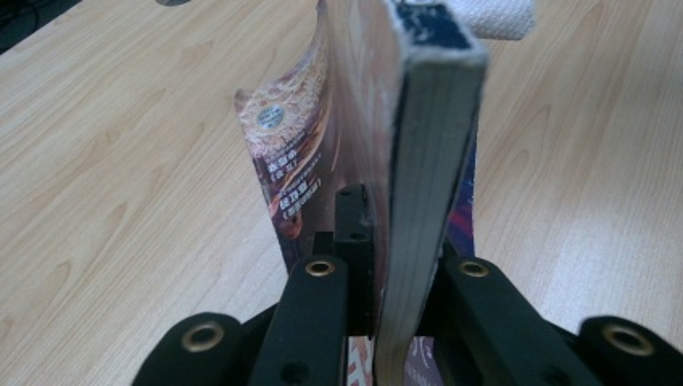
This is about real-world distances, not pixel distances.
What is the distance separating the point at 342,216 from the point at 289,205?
8.4cm

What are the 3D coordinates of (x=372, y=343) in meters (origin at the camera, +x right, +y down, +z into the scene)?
(0.007, 0.035, 0.081)

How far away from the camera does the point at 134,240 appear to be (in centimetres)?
23.6

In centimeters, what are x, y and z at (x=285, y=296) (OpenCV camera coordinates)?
(-1.0, 1.9, 6.5)

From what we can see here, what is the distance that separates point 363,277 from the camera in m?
0.08

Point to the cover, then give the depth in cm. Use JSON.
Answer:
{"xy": [298, 161], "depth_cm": 17.0}

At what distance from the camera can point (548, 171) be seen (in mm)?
241

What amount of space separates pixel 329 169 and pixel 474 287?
0.11 m

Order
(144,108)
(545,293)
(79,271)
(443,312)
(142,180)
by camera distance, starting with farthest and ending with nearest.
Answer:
1. (144,108)
2. (142,180)
3. (79,271)
4. (545,293)
5. (443,312)

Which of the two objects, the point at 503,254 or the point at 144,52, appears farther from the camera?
the point at 144,52

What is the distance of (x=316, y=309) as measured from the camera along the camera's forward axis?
0.202 feet

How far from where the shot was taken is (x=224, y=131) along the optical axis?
27.7cm

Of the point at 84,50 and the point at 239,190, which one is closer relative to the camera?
the point at 239,190

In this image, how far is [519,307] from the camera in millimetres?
62

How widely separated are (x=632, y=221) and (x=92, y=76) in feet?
1.45

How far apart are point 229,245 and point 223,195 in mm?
39

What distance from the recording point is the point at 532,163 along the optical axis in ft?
0.80

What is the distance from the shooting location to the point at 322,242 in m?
0.09
